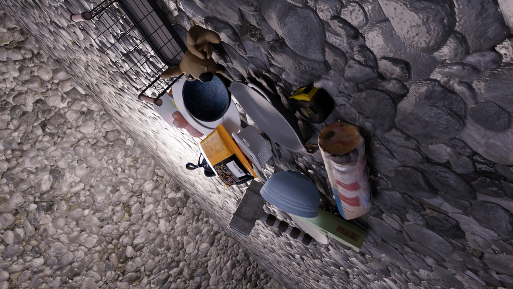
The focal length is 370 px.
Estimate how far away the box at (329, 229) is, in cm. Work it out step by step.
Opposite edges: (289, 213), (360, 249)
Real size parallel to the image plane ~ 20.3 cm
Size in the image = sqrt((360 - 289)**2 + (249 - 213)**2) = 80 px
Depth = focal length * real size / size in the image = 370 * 20.3 / 80 = 93.9 cm
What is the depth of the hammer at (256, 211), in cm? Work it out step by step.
Opposite edges: (252, 180), (314, 245)
Real size parallel to the image plane ~ 29.6 cm
Size in the image = sqrt((314 - 252)**2 + (245 - 180)**2) = 90 px
Depth = focal length * real size / size in the image = 370 * 29.6 / 90 = 121.7 cm
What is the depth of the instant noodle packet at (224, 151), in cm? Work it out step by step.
Opposite edges: (208, 134), (243, 183)
Real size parallel to the image plane ~ 16.1 cm
Size in the image = sqrt((243 - 208)**2 + (183 - 134)**2) = 60 px
Depth = focal length * real size / size in the image = 370 * 16.1 / 60 = 99.3 cm
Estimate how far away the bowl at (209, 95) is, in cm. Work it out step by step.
Opposite edges: (182, 97), (230, 97)
Real size parallel to the image plane ~ 10.8 cm
Size in the image = 230 - 182 = 48 px
Depth = focal length * real size / size in the image = 370 * 10.8 / 48 = 83.3 cm
